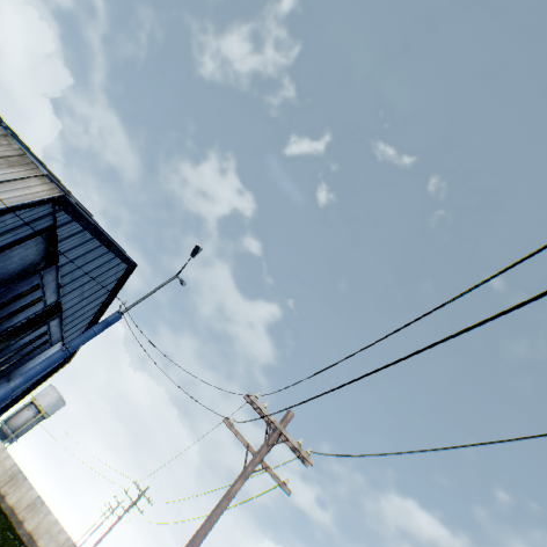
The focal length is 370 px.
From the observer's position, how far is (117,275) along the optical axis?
2804 cm

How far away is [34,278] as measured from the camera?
1944cm

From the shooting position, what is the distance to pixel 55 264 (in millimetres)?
19859

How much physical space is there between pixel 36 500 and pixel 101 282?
117 ft

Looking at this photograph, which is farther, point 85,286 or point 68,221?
point 85,286

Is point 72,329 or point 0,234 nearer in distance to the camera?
point 0,234

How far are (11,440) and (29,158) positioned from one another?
52933mm

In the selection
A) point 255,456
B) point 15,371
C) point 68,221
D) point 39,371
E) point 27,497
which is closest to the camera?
point 39,371

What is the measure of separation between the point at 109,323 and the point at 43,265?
15184mm

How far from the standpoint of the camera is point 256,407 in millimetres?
9848

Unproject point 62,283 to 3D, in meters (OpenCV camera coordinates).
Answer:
(-13.61, 0.61, 22.43)

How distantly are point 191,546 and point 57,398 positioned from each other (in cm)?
5855

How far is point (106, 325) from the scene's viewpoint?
8561mm

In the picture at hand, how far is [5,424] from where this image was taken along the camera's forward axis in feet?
165

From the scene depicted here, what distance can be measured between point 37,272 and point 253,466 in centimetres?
1671

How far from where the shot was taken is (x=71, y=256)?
68.8 ft

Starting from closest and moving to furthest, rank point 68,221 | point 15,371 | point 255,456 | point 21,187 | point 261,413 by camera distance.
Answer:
point 255,456
point 261,413
point 21,187
point 68,221
point 15,371

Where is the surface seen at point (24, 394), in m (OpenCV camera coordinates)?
(-22.23, 10.70, 31.35)

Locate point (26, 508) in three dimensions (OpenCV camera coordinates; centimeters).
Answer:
(-2997, 2806, 4310)

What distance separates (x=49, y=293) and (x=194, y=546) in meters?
19.2

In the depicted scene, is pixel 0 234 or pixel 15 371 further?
pixel 15 371

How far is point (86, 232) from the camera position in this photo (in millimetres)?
20301

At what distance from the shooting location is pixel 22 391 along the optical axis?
101ft
